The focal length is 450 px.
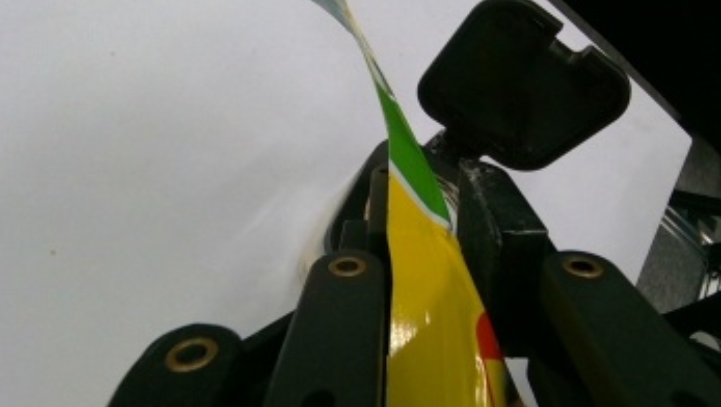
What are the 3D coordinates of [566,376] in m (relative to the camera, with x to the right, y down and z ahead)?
(0.032, 0.027, 0.069)

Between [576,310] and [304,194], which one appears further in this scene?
[304,194]

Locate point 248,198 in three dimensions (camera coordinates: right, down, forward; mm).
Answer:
(-65, -3, 271)

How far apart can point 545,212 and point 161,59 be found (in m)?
0.283

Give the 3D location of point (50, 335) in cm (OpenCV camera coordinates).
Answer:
(-14.6, 6.2, 22.4)

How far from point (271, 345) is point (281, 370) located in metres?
0.018

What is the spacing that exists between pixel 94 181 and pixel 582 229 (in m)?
0.328

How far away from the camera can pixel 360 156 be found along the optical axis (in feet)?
0.989

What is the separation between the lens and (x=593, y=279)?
7.0cm

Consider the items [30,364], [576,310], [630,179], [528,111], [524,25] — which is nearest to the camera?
[576,310]

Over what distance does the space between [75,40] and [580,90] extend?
10.75 inches

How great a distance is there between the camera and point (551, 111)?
185 millimetres

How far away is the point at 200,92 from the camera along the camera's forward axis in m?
0.281

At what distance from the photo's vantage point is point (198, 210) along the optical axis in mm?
260

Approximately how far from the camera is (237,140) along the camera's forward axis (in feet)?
0.916

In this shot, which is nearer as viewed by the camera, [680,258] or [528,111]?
[528,111]

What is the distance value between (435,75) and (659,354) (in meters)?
0.160

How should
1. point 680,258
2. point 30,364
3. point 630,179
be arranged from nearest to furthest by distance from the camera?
point 30,364 < point 630,179 < point 680,258

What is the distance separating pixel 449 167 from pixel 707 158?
1.519 m

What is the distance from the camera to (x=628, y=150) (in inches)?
14.96

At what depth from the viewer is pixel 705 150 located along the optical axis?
1328 millimetres

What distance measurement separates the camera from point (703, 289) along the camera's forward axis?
126.8 centimetres

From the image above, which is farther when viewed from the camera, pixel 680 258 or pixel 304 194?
pixel 680 258
